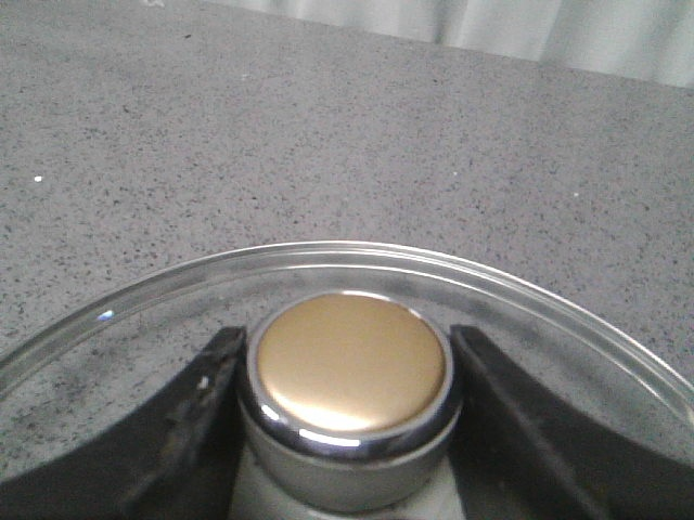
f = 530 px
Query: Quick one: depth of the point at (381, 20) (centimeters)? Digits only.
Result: 51.0
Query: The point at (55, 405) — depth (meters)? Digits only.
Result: 0.204
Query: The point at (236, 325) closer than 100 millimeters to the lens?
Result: No
